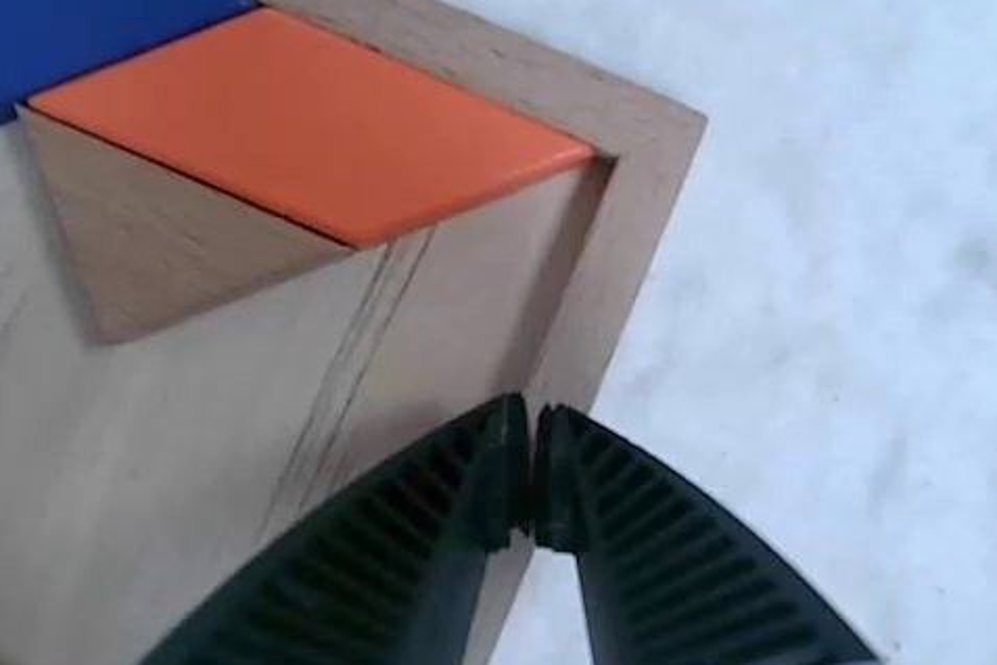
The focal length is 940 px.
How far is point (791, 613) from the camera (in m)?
0.09
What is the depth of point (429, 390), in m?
0.13
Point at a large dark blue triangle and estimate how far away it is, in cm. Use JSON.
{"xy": [11, 1], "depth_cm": 12.3}
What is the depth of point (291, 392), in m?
0.13
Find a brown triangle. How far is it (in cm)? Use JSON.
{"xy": [164, 247], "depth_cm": 12.5}
